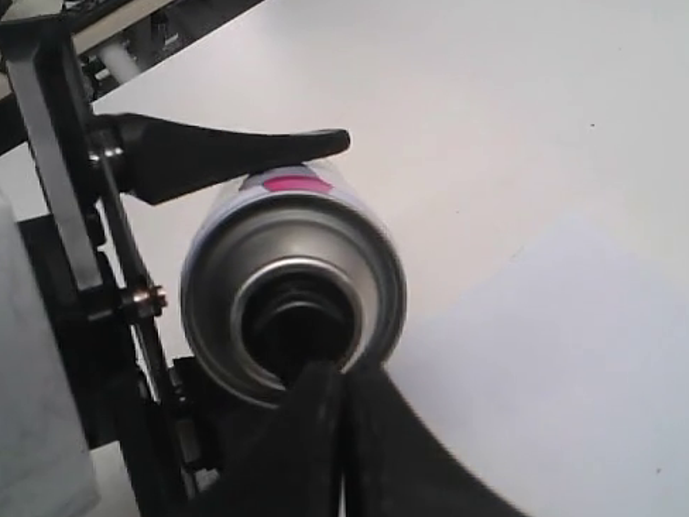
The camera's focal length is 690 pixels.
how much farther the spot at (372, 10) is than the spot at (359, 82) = 10 cm.
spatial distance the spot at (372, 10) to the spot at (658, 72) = 33 cm.
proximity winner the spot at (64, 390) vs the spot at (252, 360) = The spot at (64, 390).
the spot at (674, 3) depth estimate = 43 cm.
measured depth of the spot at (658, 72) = 39 cm.
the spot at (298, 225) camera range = 17 cm.
